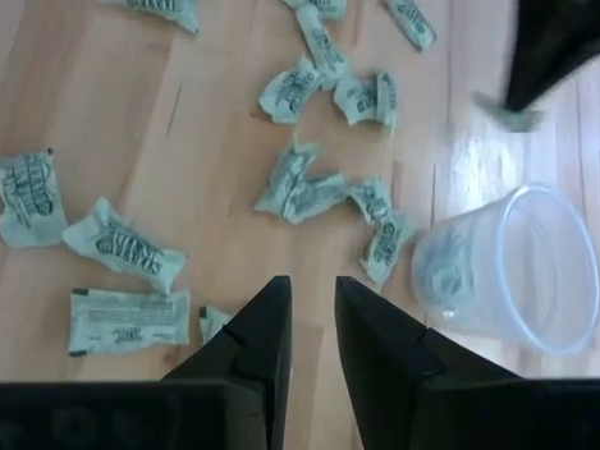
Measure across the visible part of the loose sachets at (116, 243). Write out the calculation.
Actual size ≈ 5.4 cm
Edges: (82, 219), (173, 284)
Size in the image = √((173 − 82)² + (284 − 219)²) = 112 px
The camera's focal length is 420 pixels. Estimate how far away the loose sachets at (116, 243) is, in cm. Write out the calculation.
Distance = focal length × actual size ÷ size in the image = 420 × 5.4 ÷ 112 = 20.2 cm
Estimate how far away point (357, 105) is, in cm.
30.1
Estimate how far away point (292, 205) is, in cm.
26.4
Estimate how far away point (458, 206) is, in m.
0.347
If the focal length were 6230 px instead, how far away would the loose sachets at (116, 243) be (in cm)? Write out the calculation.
Distance = focal length × actual size ÷ size in the image = 6230 × 5.4 ÷ 112 = 300.4 cm
